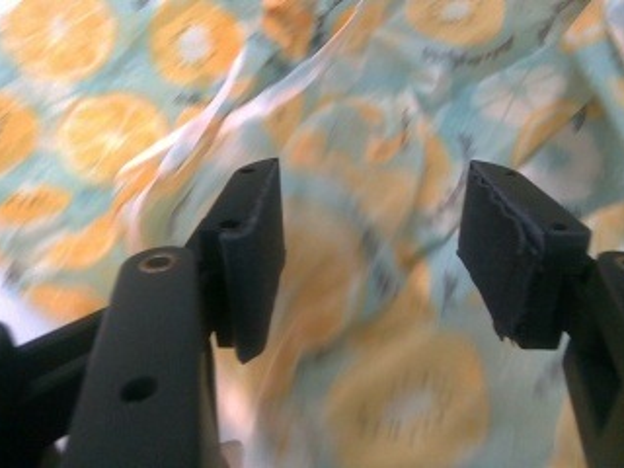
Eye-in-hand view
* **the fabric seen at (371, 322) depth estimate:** 6.6 inches
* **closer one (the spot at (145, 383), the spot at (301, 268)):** the spot at (145, 383)
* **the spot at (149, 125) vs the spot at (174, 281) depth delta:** 5.3 inches
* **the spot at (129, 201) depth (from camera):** 7.6 inches
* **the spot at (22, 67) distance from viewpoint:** 8.6 inches
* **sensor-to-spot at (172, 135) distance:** 8.2 inches
